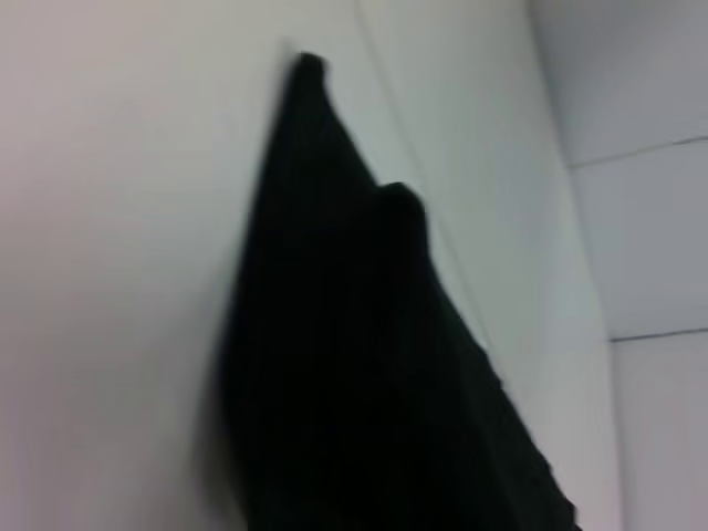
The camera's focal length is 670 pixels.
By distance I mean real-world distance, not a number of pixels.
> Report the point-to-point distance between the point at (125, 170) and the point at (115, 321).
37 millimetres
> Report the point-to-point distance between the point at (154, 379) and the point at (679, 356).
1145 millimetres
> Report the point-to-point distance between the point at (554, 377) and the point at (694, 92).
471 millimetres
